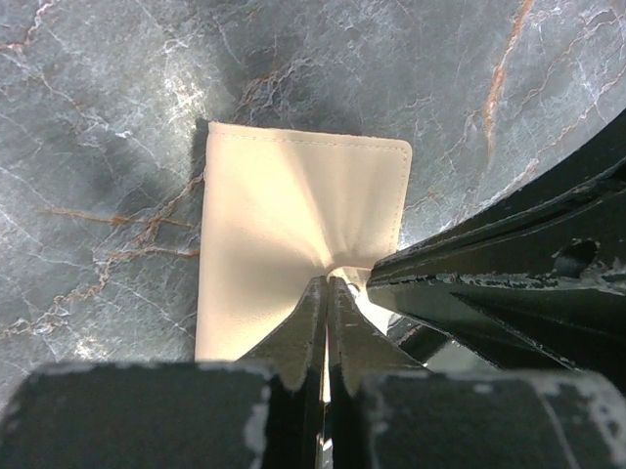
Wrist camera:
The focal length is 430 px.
In terms of distance from the camera, does the card holder at 294,215 exceed the spot at pixel 494,328?
A) No
B) Yes
B) Yes
depth check: the spot at pixel 47,228 vs the spot at pixel 585,331, which is farther
A) the spot at pixel 47,228
B) the spot at pixel 585,331
A) the spot at pixel 47,228
How much is the distance from the spot at pixel 31,235 to the card holder at 294,215?
A) 39 millimeters
B) 20 millimeters
C) 76 millimeters
C) 76 millimeters
Now find how far the spot at pixel 540,235 is from the spot at pixel 141,127.
A) 30 millimeters
B) 58 millimeters
C) 16 millimeters
D) 111 millimeters
D) 111 millimeters
Find the distance between the spot at pixel 141,127 and the camera.
A) 126 millimeters
B) 268 millimeters
A) 126 millimeters
Quick one: depth of the spot at pixel 540,235?
A) 44 millimeters
B) 184 millimeters
C) 22 millimeters
D) 90 millimeters
D) 90 millimeters
How far back from the lens is the spot at pixel 31,235?
A) 122 millimeters
B) 56 millimeters
A) 122 millimeters
